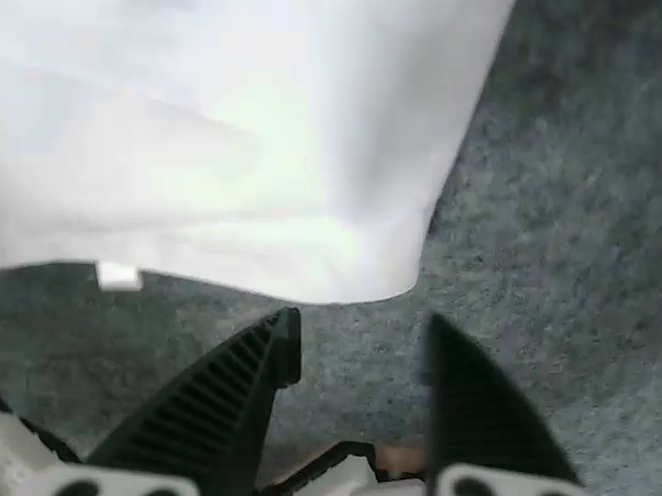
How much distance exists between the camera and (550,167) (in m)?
0.18

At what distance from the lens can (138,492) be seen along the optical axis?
2.76 inches

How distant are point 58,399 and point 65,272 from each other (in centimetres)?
7.9

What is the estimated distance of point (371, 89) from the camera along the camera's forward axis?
16.3cm

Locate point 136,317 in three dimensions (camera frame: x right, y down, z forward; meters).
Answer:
(-0.083, 0.030, 0.215)

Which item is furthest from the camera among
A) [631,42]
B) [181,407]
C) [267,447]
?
[267,447]

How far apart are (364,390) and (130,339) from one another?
11.0cm

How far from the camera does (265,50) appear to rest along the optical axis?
0.16 meters

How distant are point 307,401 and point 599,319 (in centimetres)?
13.9

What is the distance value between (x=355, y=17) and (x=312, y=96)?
27 mm

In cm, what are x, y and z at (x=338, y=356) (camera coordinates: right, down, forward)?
(0.3, 5.0, 22.8)

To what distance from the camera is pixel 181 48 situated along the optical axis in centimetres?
15.6

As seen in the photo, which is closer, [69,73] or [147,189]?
[69,73]

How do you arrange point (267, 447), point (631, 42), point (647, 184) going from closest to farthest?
1. point (631, 42)
2. point (647, 184)
3. point (267, 447)

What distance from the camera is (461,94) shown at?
0.16 m

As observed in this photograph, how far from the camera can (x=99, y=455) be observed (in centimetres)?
7.9

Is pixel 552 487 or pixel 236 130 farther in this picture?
pixel 236 130

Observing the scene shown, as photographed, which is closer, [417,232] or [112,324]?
[417,232]

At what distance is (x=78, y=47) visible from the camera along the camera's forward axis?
156mm

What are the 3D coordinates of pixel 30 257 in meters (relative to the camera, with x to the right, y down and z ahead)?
(-0.119, 0.004, 0.199)

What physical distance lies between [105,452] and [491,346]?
181mm

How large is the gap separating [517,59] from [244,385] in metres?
0.13

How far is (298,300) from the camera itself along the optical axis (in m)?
0.21
